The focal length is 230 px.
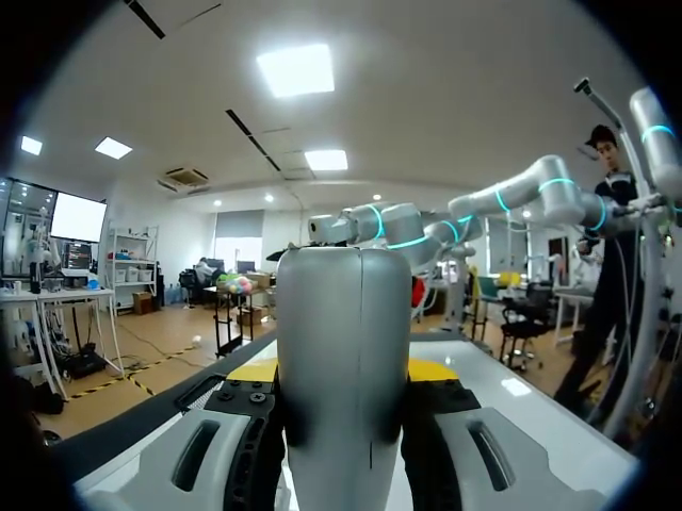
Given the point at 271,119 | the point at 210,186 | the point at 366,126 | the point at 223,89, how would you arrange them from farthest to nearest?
the point at 210,186
the point at 366,126
the point at 271,119
the point at 223,89

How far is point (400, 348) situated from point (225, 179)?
449.2 cm

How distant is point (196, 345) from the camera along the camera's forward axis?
7.058 ft

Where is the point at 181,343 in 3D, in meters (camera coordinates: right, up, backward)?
(-2.013, -0.978, -2.093)

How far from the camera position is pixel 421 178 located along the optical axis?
3611 mm

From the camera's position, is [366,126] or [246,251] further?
[246,251]

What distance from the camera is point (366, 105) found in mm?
1891

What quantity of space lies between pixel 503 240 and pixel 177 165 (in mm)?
6783

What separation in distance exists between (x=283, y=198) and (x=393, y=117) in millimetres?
3170

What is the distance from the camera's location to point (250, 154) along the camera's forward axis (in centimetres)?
282.4

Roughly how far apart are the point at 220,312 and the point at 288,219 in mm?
2522

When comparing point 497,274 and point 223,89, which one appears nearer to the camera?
point 223,89

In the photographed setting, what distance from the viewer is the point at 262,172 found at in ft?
11.557

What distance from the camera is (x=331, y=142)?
2.655 meters

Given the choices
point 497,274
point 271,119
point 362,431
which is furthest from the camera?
point 497,274

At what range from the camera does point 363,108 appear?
1928mm

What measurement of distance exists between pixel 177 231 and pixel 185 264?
0.827 m

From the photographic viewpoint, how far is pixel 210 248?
5176 mm

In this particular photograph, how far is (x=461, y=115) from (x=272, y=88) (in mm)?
1915

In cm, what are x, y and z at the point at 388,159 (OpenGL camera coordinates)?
(62.5, 155.9, -308.1)

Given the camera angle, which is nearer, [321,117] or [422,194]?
[321,117]

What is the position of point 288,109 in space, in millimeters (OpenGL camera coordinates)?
(-607, 1610, -1897)

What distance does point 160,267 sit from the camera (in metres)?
3.677
